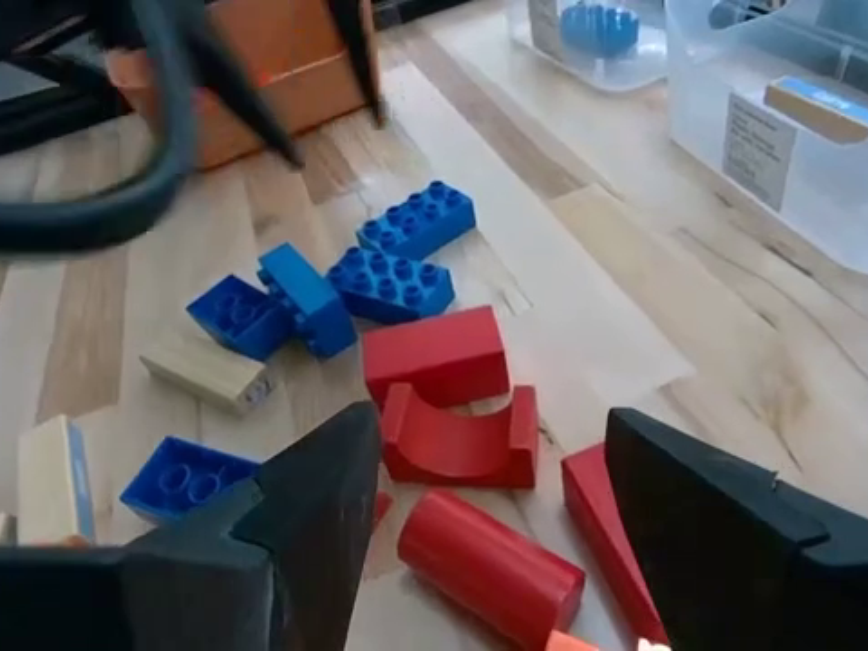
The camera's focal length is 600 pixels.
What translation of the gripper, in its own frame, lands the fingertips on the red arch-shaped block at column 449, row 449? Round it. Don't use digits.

One centimetre to the left; seven centimetres down; eleven centimetres forward.

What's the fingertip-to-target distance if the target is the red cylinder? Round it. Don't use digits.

Ten centimetres.

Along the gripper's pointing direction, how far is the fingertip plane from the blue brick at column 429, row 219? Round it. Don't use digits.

Twenty-five centimetres.

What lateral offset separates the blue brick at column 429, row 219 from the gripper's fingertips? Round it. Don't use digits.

Two centimetres to the left.

